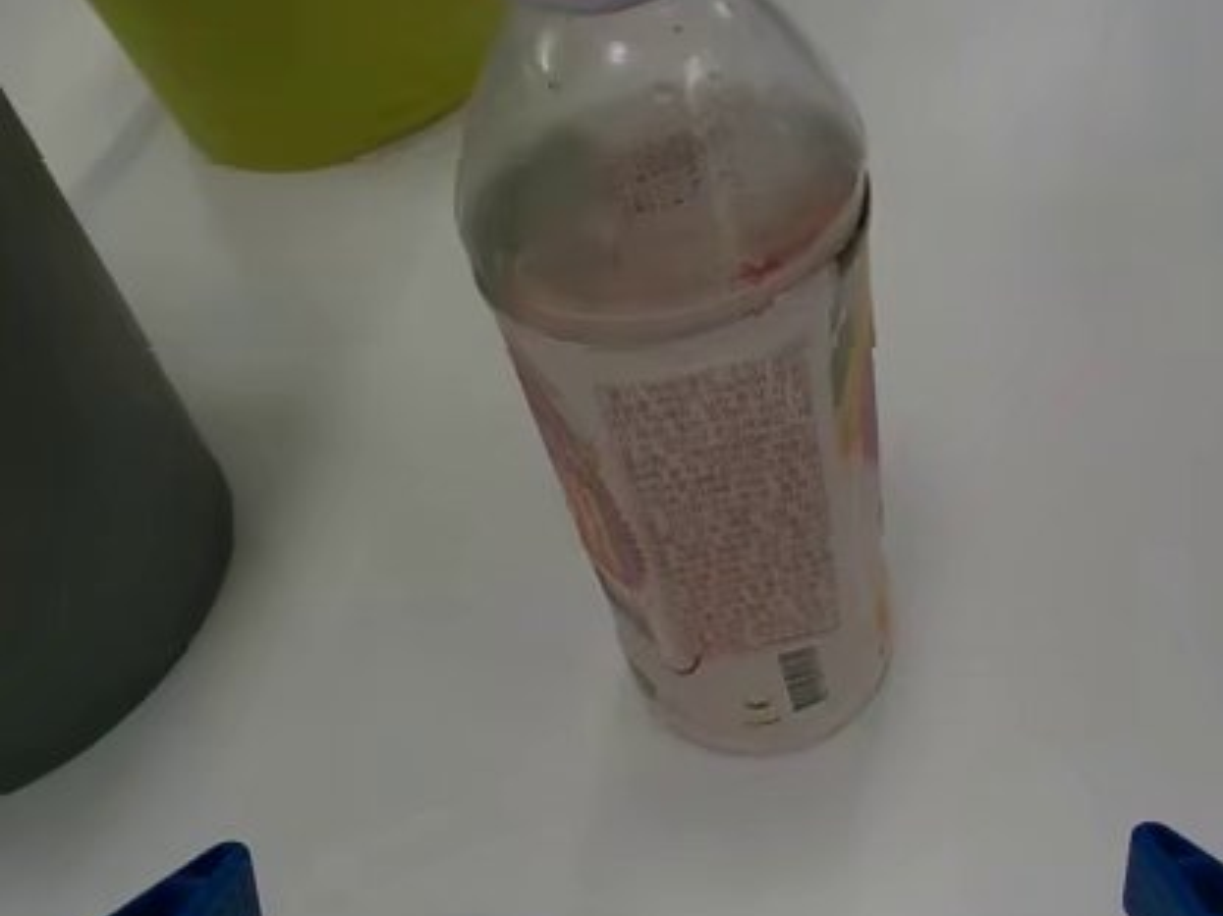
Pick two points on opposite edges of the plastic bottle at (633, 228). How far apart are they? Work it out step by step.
True size ≈ 6.5 cm
Endpoints: (461, 237), (868, 218)
Size in pixels = sqrt((868 - 461)^2 + (237 - 218)^2) = 407 px
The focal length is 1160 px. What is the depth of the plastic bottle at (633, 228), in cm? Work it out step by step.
Distance = focal length * true size / size in pixels = 1160 * 6.5 / 407 = 18.5 cm
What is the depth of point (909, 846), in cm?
27.0
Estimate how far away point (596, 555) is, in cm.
24.3
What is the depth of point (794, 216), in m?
0.17
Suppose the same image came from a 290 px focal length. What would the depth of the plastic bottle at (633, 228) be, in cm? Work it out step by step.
Distance = focal length * true size / size in pixels = 290 * 6.5 / 407 = 4.6 cm
